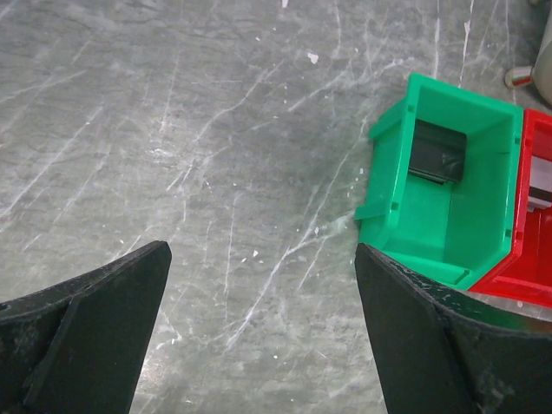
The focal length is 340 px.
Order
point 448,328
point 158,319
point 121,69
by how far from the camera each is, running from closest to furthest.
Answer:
1. point 448,328
2. point 158,319
3. point 121,69

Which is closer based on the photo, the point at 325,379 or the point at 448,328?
the point at 448,328

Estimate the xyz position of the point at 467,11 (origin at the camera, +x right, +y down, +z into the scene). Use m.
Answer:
(0.238, -0.243, 0.420)

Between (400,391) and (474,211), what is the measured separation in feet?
0.983

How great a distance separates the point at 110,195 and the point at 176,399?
0.200 metres

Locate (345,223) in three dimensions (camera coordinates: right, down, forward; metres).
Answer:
(0.073, 0.017, 0.358)

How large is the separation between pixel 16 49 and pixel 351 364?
0.449 metres

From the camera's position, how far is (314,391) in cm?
33.2

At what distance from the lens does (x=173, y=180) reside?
333 mm

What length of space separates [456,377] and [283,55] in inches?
14.28

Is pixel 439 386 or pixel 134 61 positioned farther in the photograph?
pixel 134 61

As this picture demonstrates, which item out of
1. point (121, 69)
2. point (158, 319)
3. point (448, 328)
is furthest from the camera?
point (121, 69)

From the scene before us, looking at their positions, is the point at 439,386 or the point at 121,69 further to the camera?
the point at 121,69

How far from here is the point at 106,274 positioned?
0.100m

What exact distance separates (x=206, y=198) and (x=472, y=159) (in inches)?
11.16

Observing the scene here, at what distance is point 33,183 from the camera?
1.018 ft

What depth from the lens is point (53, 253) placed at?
30.6cm

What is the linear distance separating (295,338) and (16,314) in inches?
11.66

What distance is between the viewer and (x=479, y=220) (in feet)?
1.090

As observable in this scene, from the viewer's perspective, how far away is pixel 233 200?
0.341 metres

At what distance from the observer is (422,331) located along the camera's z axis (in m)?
0.083

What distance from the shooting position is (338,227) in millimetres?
356

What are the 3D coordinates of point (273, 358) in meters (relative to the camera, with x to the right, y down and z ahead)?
(-0.002, 0.148, 0.329)
